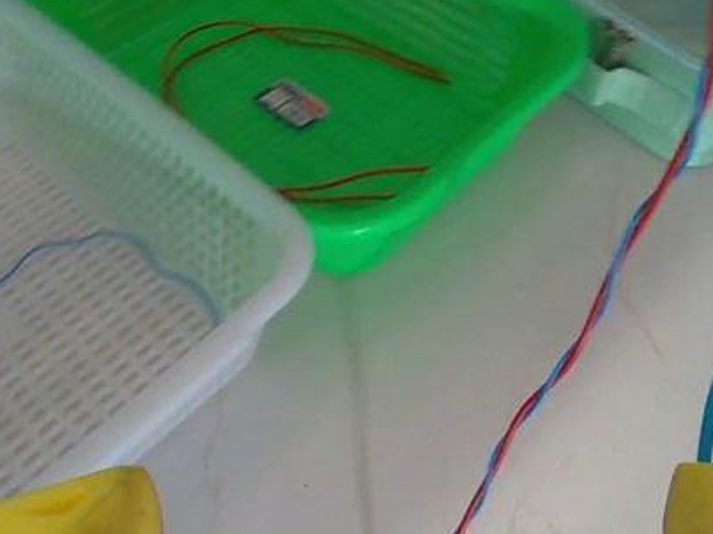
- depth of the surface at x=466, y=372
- 0.407 m
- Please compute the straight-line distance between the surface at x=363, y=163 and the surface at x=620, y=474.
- 0.265 m
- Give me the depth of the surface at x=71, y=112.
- 0.445 m
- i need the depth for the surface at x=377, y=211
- 0.354 m
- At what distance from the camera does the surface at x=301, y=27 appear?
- 0.586 m
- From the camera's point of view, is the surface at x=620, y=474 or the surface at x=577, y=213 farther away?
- The surface at x=577, y=213
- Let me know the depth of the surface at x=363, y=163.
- 0.499 m
